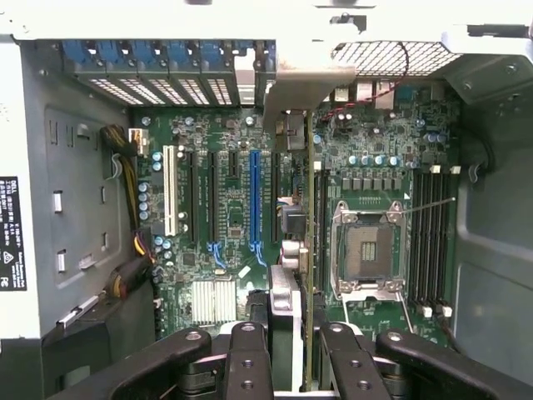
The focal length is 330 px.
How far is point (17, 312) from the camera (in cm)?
18.4
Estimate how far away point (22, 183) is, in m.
0.18
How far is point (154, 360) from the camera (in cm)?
8.6
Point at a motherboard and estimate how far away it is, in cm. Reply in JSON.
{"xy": [221, 187], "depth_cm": 32.6}
